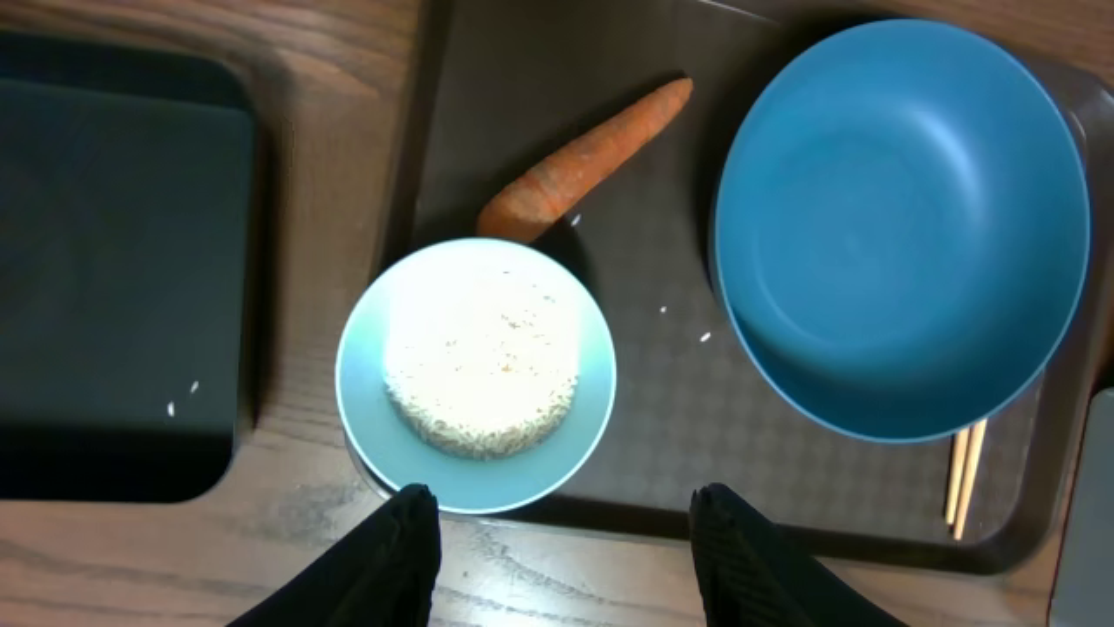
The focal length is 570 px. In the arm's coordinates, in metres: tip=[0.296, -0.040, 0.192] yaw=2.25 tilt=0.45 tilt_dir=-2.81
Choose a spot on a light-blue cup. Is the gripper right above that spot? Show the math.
Light-blue cup: pixel (489, 486)
Spot straight below the gripper: (496, 371)
Gap right in the picture ≈ -0.004 m
Gap up in the picture ≈ -0.052 m
Picture right, in the arm's axes = (cos(yaw), sin(yaw)) = (cos(2.25), sin(2.25)) = (-0.628, 0.778)
Picture up, in the arm's axes = (-sin(yaw), cos(yaw)) = (-0.778, -0.628)
Move = gap right * picture right + gap up * picture up = -0.004 * (-0.628, 0.778) + (-0.052) * (-0.778, -0.628) = (0.043, 0.030) m
Goal = tip + move = (0.296, -0.040) + (0.043, 0.030) = (0.339, -0.010) m
Length of the move = sqrt(0.043^2 + 0.030^2) = 0.052 m
Lined up (within 0.02 m)? 0.052 >= 0.02, so no
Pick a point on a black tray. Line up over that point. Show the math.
Black tray: pixel (531, 67)
Spot straight below the gripper: (496, 371)
Gap right in the picture ≈ 0.016 m
Gap up in the picture ≈ 0.153 m
Picture right, in the arm's axes = (cos(yaw), sin(yaw)) = (cos(2.25), sin(2.25)) = (-0.628, 0.778)
Picture up, in the arm's axes = (-sin(yaw), cos(yaw)) = (-0.778, -0.628)
Move = gap right * picture right + gap up * picture up = 0.016 * (-0.628, 0.778) + 0.153 * (-0.778, -0.628) = (-0.129, -0.084) m
Goal = tip + move = (0.296, -0.040) + (-0.129, -0.084) = (0.167, -0.124) m
Length of the move = sqrt((-0.129)^2 + (-0.084)^2) = 0.154 m
Lined up before moving (within 0.02 m)? 0.154 >= 0.02, so no
